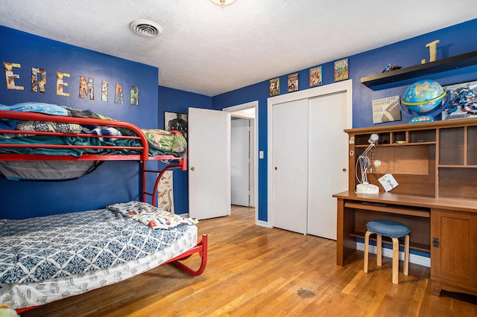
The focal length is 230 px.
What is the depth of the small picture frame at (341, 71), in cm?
290.4
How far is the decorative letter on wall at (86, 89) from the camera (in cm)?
263.5
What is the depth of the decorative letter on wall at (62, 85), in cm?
248.4
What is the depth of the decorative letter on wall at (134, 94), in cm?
299.6
